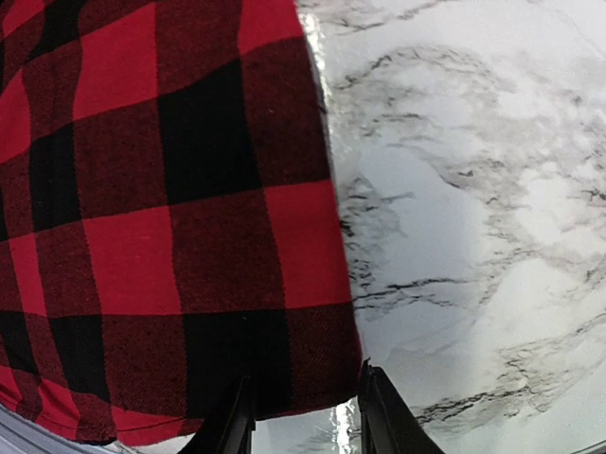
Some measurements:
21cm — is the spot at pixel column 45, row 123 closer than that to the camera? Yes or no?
Yes
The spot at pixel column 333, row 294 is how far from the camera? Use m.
Approximately 0.101m
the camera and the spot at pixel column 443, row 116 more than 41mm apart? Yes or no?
Yes
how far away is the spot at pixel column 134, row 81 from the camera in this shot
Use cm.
Approximately 10.2cm
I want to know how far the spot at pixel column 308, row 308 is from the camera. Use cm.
Approximately 10.2cm
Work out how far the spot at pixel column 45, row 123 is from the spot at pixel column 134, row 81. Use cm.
Approximately 5.4cm
